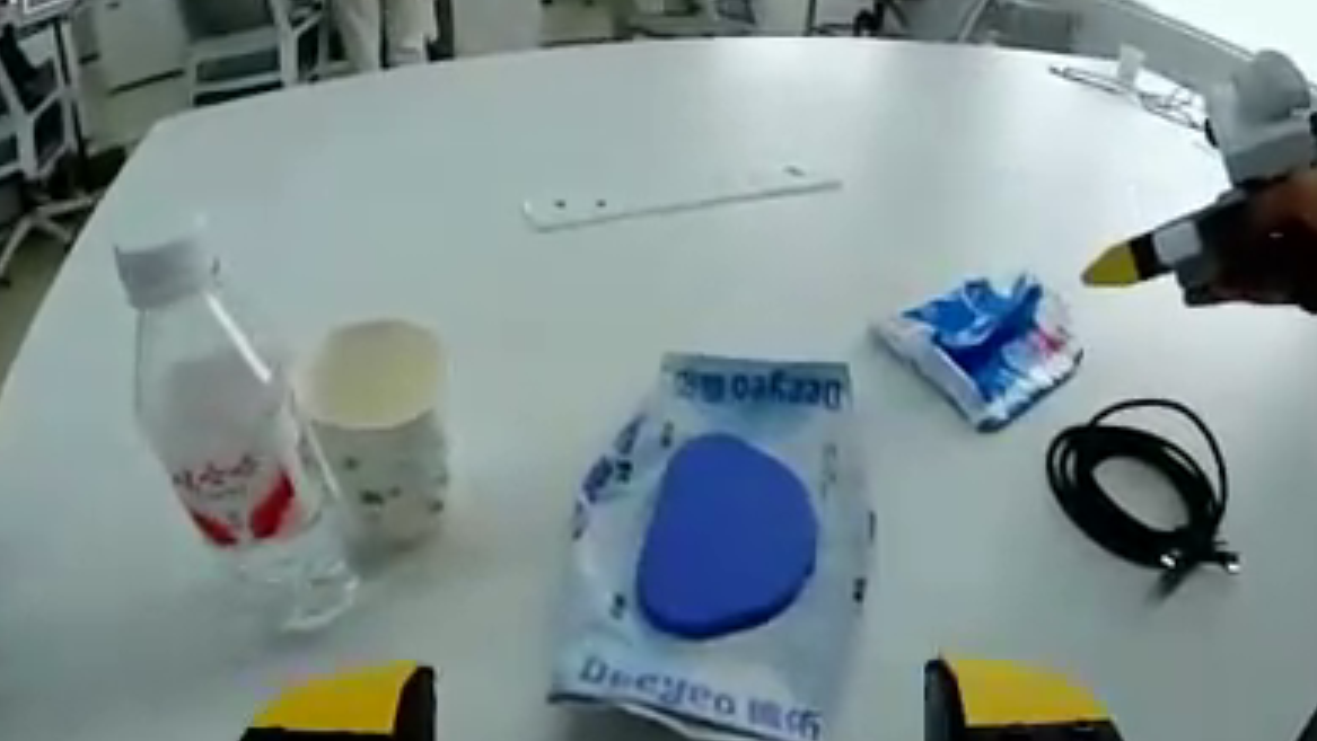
If a cord tied at the lens exactly reached the blue-and-white packet @ (763, 685), would it be too short for the blue tissue pack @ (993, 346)?
[a] no
[b] yes
Answer: b
Would the white paper cup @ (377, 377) have to shift right in the image to move horizontally toward the blue-and-white packet @ (763, 685)?
[a] no
[b] yes
Answer: b
With one ping from a sonar on the camera, would it pick up the echo off the blue-and-white packet @ (763, 685) before the one off the blue tissue pack?
[a] no
[b] yes
Answer: b
If the arm must grab whichever item is horizontally nearer the left edge of the image, which does it take, the blue tissue pack or the white paper cup?
[a] the blue tissue pack
[b] the white paper cup
Answer: b
If this picture were rotated 180 degrees, would the blue tissue pack end up to the right or left of the blue-and-white packet @ (763, 685)?
[a] left
[b] right
Answer: a
